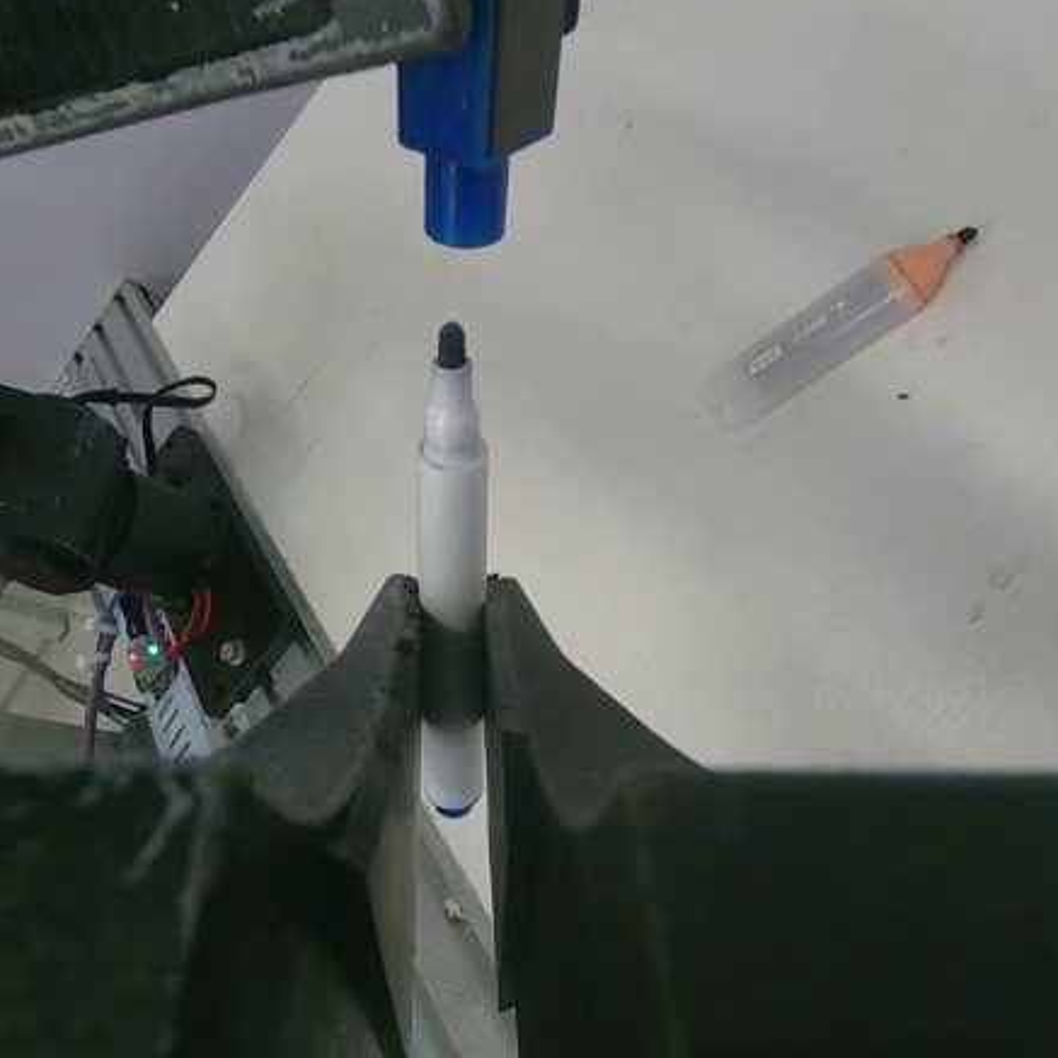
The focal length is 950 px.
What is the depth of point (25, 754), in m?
0.603
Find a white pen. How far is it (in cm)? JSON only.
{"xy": [453, 453], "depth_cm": 11.6}
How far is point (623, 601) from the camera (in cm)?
34.9
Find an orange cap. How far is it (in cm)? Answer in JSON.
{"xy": [923, 265], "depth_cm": 30.9}
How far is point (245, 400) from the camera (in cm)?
56.7
